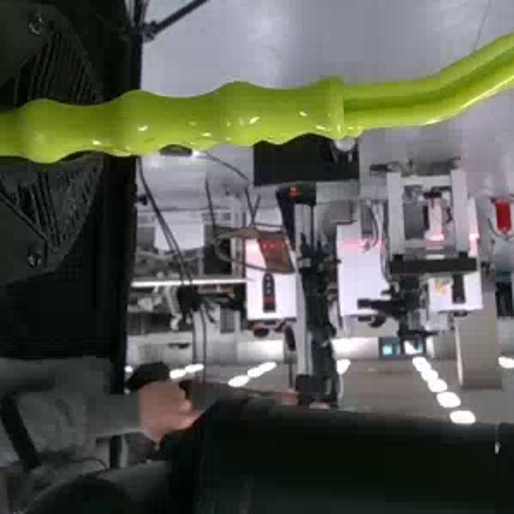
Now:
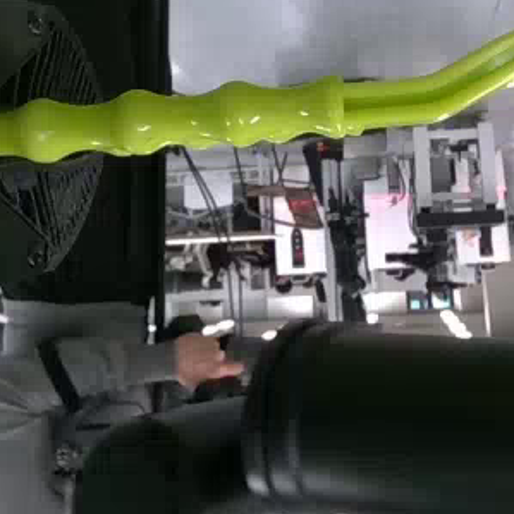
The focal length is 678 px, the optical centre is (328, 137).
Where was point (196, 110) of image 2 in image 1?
moved
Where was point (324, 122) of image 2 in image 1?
moved
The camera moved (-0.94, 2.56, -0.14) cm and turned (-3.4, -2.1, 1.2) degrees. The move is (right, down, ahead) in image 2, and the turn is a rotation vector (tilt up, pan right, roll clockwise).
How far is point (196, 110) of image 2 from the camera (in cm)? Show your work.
In image 1: it moved, so can't triangulate
Depth by eye ≈ 15.2 cm
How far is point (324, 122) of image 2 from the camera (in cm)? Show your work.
In image 1: it moved, so can't triangulate
Depth by eye ≈ 15.4 cm
